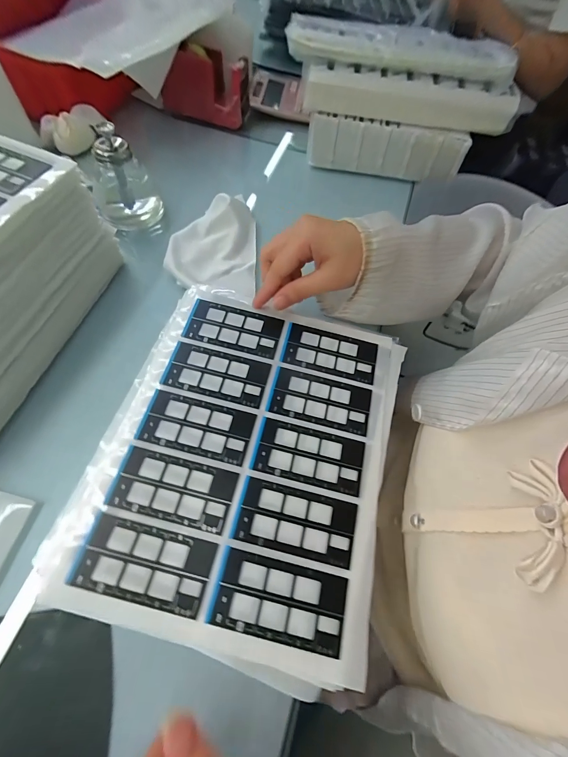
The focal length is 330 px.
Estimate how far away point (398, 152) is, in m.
0.48
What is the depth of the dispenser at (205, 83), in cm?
51.2
